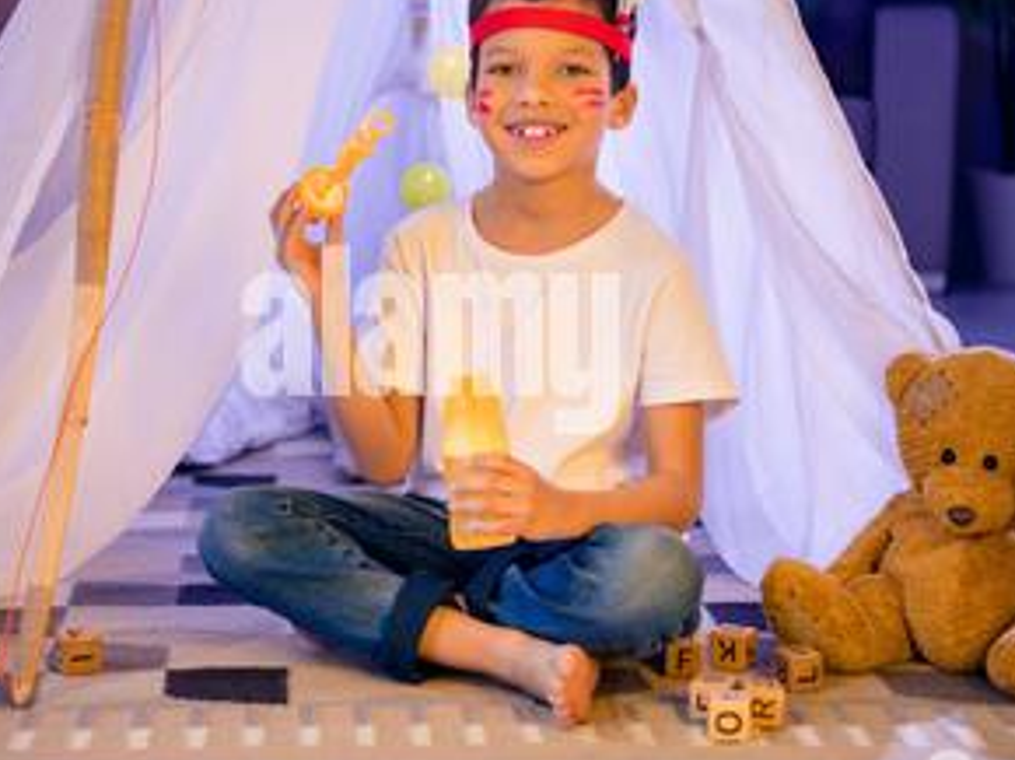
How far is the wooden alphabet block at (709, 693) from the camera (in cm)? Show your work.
Endpoints: (733, 676), (691, 718)
Physical size ≈ 4.6 cm
Size in pixels = sqrt((733 - 691)^2 + (718 - 676)^2) = 59 px
Focal length ≈ 1960 px
Distance = focal length * physical size / size in pixels = 1960 * 4.6 / 59 = 152.8 cm
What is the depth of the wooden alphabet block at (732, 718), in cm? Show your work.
Endpoints: (729, 688), (729, 742)
Physical size ≈ 4.0 cm
Size in pixels = 742 - 688 = 54 px
Distance = focal length * physical size / size in pixels = 1960 * 4.0 / 54 = 145.2 cm
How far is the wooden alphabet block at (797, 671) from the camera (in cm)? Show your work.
Endpoints: (778, 668), (824, 668)
Physical size ≈ 3.8 cm
Size in pixels = 824 - 778 = 46 px
Distance = focal length * physical size / size in pixels = 1960 * 3.8 / 46 = 161.9 cm
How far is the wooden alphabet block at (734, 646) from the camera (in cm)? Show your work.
Endpoints: (710, 648), (758, 648)
Physical size ≈ 4.1 cm
Size in pixels = 758 - 710 = 48 px
Distance = focal length * physical size / size in pixels = 1960 * 4.1 / 48 = 167.4 cm
